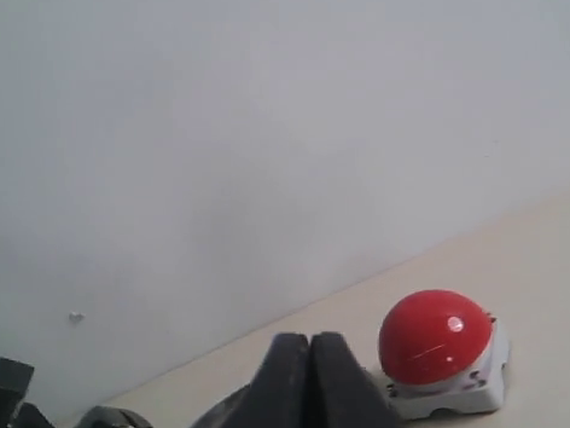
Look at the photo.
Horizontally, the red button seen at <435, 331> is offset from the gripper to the right.
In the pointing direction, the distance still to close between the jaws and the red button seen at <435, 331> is 28.5 cm.
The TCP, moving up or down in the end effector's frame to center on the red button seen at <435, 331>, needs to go 16.8 cm down.
